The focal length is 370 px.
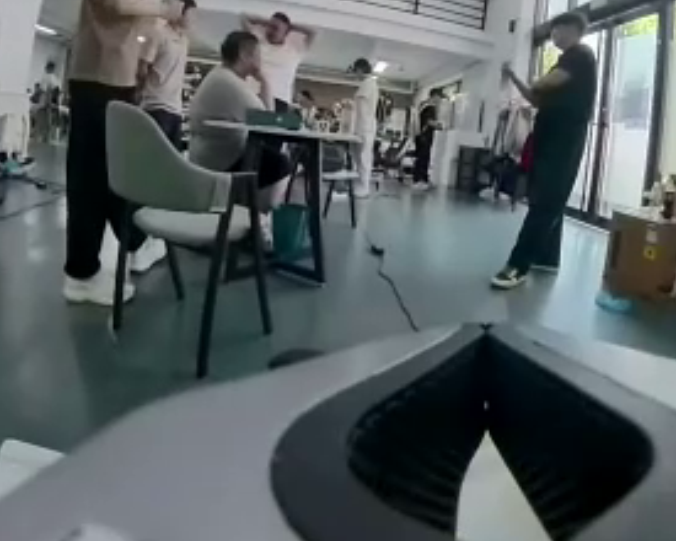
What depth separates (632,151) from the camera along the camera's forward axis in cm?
273.5

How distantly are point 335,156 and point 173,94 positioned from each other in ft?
3.92

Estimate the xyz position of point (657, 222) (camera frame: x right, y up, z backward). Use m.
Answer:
(1.766, 0.156, -1.598)

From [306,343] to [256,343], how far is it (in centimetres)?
17.8

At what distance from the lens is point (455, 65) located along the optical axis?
595.6cm

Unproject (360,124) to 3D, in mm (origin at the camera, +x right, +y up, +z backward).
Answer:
(181, 1629, -4106)

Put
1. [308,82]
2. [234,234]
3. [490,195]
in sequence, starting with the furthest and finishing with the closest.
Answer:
[308,82] → [490,195] → [234,234]

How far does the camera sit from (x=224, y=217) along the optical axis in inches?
46.07

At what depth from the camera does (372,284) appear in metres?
2.08

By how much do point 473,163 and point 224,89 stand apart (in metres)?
4.48

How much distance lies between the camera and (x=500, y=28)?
15.931 feet

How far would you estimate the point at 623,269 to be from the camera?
6.346 ft

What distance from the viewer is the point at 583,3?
3032 mm

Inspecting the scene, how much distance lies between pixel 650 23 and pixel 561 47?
179.2cm

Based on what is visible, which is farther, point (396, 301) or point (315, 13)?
point (315, 13)

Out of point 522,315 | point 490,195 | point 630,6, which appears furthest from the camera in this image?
point 490,195

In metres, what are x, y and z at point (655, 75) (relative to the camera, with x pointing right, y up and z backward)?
(2.816, 1.674, -2.205)

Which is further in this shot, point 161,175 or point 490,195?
point 490,195

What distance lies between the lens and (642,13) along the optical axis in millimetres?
2178

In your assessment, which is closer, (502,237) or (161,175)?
(161,175)

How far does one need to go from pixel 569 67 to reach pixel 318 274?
1.86 meters

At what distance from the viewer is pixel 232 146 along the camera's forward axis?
6.973 ft

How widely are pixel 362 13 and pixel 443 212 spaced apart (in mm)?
3704
